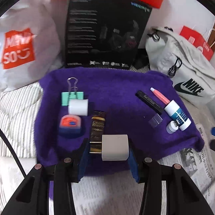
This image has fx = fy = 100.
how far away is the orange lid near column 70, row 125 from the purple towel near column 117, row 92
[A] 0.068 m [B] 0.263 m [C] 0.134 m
C
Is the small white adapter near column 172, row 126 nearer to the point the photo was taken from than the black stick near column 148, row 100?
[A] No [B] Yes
B
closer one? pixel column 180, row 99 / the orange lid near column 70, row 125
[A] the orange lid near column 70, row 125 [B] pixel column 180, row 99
A
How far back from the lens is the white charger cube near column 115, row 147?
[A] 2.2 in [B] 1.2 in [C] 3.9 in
C
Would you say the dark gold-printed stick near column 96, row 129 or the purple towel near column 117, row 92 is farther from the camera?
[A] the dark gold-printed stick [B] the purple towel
B
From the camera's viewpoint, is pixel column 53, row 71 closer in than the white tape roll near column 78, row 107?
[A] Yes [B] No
B
